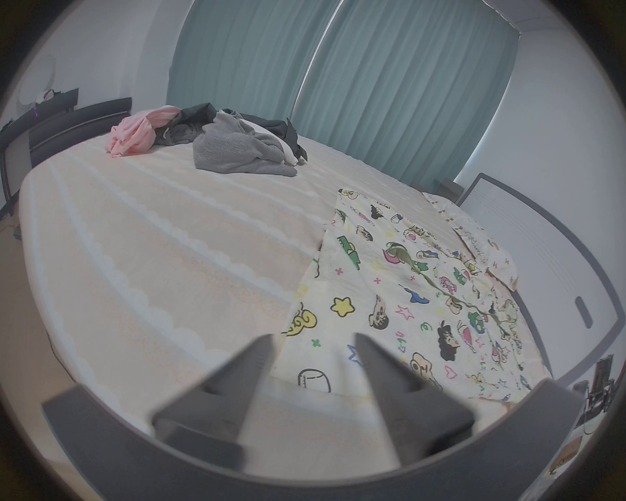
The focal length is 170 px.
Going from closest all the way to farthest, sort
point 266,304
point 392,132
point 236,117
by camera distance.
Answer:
point 266,304, point 236,117, point 392,132

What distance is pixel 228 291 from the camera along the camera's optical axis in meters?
0.135

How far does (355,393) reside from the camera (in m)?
0.103

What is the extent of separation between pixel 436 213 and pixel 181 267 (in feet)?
3.473

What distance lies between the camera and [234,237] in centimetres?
18.3

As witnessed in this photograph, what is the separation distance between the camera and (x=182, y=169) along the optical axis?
0.257 metres

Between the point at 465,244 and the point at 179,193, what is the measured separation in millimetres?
957

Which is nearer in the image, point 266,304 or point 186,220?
point 266,304

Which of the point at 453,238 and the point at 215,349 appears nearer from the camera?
the point at 215,349

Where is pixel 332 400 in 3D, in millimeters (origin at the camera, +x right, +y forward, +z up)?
(15, 97, -108)

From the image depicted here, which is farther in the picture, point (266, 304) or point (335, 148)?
point (335, 148)

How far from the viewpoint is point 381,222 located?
0.333m

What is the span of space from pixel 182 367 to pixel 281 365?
0.070 m

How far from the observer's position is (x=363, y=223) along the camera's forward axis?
1.009 ft

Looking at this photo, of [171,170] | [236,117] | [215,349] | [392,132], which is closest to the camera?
[215,349]

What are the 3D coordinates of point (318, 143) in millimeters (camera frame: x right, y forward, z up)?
(47, 1095, 773)

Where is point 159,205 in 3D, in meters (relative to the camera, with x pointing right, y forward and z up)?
(-0.201, 0.172, 0.059)

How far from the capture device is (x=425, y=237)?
0.389m

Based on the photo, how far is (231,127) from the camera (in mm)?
281

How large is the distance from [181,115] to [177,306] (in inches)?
20.58

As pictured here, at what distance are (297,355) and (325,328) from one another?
0.035 m

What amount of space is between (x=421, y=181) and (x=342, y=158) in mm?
1037

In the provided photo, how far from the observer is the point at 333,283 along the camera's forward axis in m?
0.181
